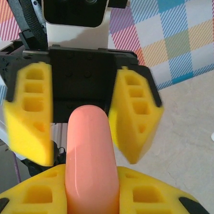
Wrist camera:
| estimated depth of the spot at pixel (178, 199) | 6.3cm |
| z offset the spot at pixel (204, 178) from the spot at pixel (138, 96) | 29.1cm |
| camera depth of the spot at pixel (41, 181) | 7.2cm |
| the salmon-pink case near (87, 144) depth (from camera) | 7.5cm |
